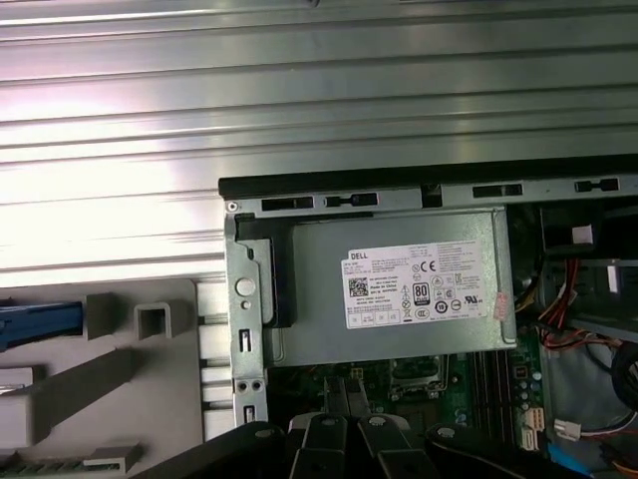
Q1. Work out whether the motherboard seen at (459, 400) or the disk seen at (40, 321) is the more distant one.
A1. Probably the motherboard.

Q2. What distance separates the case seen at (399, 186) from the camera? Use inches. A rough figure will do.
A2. Looks like 8 inches.

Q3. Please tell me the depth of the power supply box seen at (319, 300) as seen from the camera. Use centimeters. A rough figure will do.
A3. About 21 centimeters.

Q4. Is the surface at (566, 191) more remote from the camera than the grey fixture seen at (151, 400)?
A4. nope

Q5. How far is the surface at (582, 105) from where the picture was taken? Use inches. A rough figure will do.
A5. It's 15 inches away.

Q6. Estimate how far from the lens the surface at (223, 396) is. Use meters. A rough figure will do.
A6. Close to 0.37 meters.

